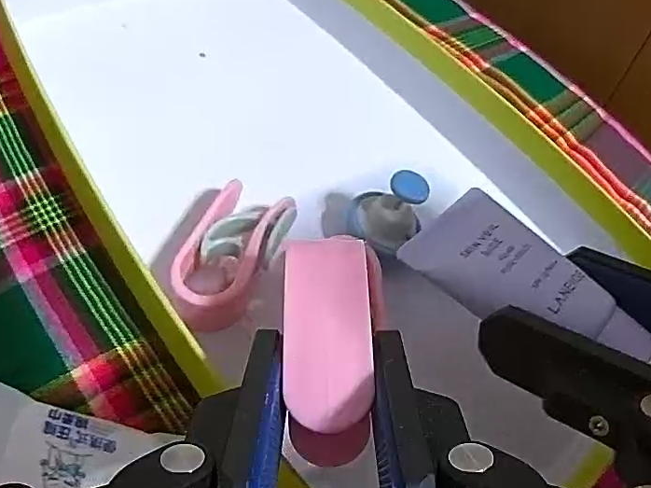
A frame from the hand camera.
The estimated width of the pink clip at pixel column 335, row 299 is 18 mm.
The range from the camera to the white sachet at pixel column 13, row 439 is 122 mm.
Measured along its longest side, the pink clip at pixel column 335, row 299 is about 50 mm.
